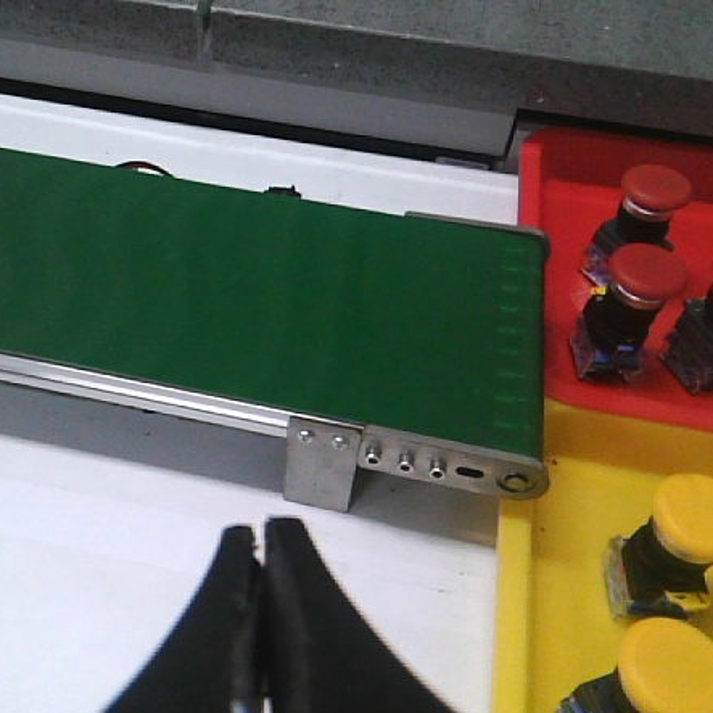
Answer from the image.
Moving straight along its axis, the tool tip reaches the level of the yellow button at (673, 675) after 120 millimetres.
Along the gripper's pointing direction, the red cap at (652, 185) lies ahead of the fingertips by 356 millimetres.
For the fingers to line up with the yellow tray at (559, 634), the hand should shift 131 millimetres to the right.
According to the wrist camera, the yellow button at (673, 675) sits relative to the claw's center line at 121 millimetres down.
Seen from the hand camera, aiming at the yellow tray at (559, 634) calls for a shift down.
